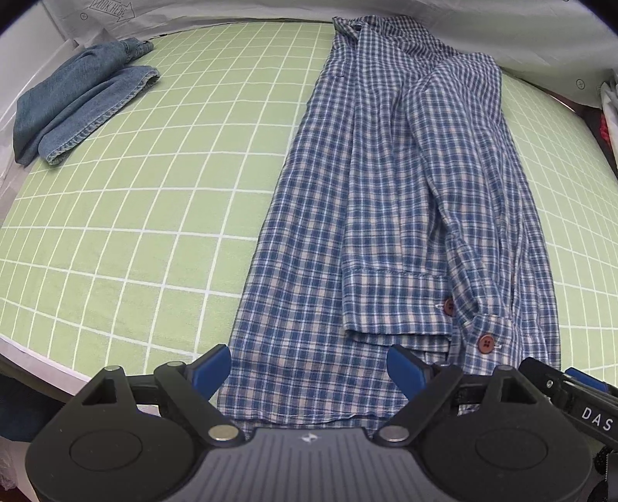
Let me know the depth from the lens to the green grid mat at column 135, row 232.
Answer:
Estimated at 8.6 in.
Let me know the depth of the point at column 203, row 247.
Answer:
Estimated at 8.5 in.
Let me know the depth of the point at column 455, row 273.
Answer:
Estimated at 7.2 in.
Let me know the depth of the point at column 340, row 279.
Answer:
Estimated at 8.0 in.
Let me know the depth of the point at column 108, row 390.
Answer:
Estimated at 3.0 in.
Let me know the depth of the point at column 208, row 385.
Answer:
Estimated at 4.2 in.
